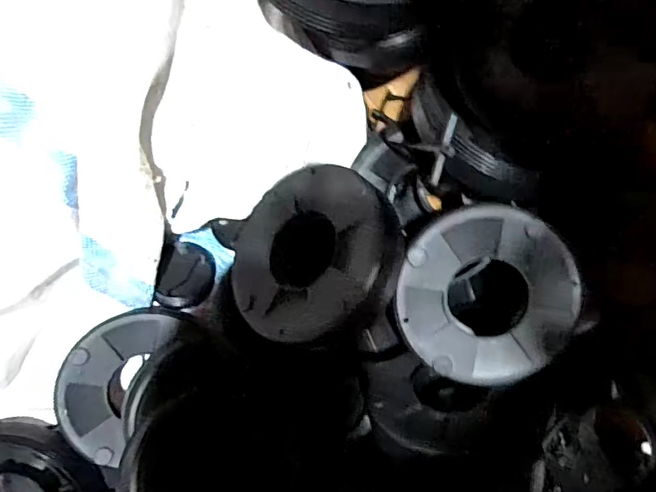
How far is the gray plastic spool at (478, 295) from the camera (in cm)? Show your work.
Edges: (394, 299), (583, 299)
Real size ≈ 16.4 cm
Size in pixels = 583 - 394 = 189 px
Focal length ≈ 510 px
Depth = focal length × real size / size in pixels = 510 × 16.4 / 189 = 44.3 cm
